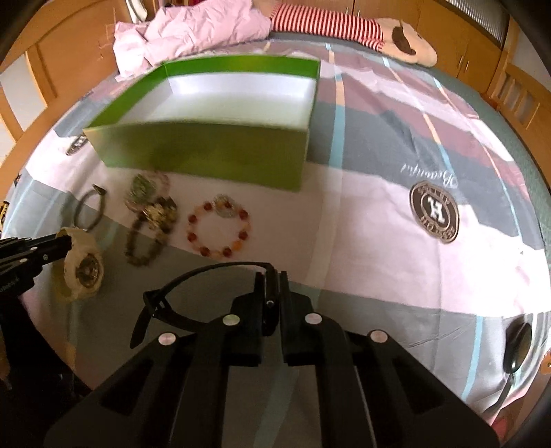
Guess how far the spot at (373,141) is from the lens.
a: 109 cm b: 25 cm c: 52 cm
-> b
Which of these two is further from the camera: the spot at (370,285), the spot at (171,64)?
a: the spot at (370,285) b: the spot at (171,64)
-> b
70 cm — is the spot at (347,78) closer than that to the camera?
a: Yes b: No
-> a
how about the spot at (120,231), is it farther than 10 cm from the camera
a: No b: Yes
-> b
